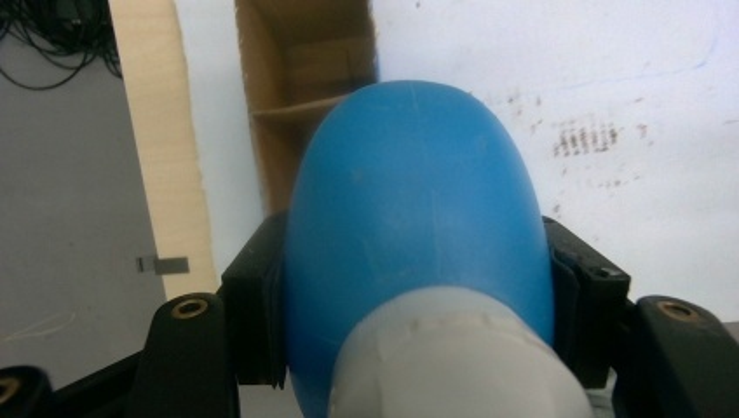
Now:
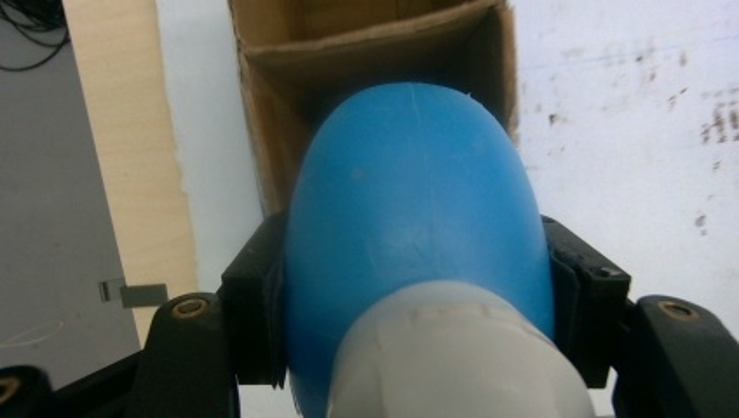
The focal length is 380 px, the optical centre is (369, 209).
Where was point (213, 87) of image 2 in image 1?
[225, 117]
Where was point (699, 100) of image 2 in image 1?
[550, 128]
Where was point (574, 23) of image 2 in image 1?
[467, 77]
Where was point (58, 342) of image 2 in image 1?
[69, 332]
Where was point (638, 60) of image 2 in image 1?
[510, 101]
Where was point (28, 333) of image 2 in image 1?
[42, 325]
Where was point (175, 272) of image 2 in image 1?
[194, 248]
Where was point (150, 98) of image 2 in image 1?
[180, 124]
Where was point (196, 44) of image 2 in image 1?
[213, 87]
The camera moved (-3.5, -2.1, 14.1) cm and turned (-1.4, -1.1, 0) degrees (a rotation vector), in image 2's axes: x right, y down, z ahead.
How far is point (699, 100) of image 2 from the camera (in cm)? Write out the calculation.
Match in image 1: (550, 128)
Lens distortion: small
Without the rotation = (550, 128) rotated by (1.4, 1.1, 0) degrees = (560, 117)
Disparity in x = 560 - 699 = -139 px
Pixels from centre = 560 - 369 = 191 px
Depth = (focal length * move right - pixels from centre * move ahead) / disparity = (380 * (-3.5) - 191 * 14.1) / (-139) = (-1330 - 2693.1) / (-139) = -4023.1 / (-139) = 28.9 cm
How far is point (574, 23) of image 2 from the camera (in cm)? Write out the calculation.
Match in image 1: (467, 77)
Lens distortion: small
Without the rotation = (467, 77) rotated by (1.4, 1.1, 0) degrees = (476, 66)
Disparity in x = 476 - 574 = -98 px
Pixels from centre = 476 - 369 = 107 px
Depth = (focal length * move right - pixels from centre * move ahead) / disparity = (380 * (-3.5) - 107 * 14.1) / (-98) = (-1330 - 1508.7) / (-98) = -2838.7 / (-98) = 29.0 cm
